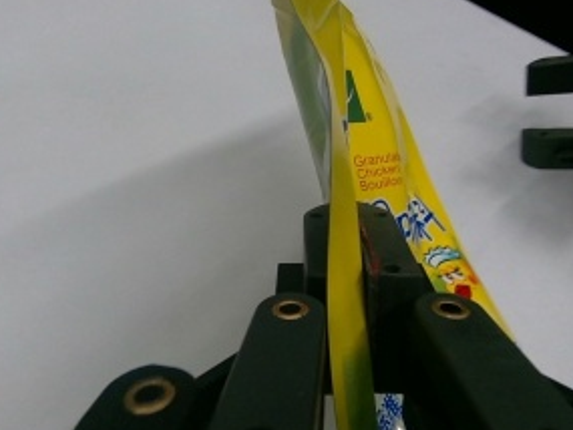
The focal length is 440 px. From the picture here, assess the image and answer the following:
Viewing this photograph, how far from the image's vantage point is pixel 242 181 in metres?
0.23

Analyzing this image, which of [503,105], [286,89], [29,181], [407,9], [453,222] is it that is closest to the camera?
[29,181]

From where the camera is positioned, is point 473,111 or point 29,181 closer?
point 29,181

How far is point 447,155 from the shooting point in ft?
0.88

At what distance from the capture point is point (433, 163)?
0.26 metres

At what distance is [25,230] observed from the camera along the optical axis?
19.2 centimetres

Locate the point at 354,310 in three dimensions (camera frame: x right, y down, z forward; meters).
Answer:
(0.013, 0.018, 0.081)

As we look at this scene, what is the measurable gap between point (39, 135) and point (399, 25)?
0.932ft

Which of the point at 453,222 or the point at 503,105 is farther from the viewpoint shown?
the point at 503,105

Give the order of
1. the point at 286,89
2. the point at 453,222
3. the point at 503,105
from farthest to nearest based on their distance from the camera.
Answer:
the point at 503,105
the point at 286,89
the point at 453,222

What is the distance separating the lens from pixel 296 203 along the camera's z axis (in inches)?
8.86

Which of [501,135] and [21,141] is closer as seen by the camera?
[21,141]

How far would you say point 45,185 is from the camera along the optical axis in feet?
0.68

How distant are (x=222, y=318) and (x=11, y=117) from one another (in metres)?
0.16

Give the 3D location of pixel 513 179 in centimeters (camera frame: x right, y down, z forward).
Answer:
(14.1, -2.2, 26.5)

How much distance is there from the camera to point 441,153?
0.881 feet

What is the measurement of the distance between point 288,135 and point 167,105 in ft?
0.24

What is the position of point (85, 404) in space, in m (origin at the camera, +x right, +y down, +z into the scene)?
(-0.071, 0.067, 0.155)

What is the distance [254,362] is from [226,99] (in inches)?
8.90

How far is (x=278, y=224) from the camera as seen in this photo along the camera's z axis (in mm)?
216

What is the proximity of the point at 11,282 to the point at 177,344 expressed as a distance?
0.07 meters

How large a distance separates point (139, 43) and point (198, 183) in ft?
0.41

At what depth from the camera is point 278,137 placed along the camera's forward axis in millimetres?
252
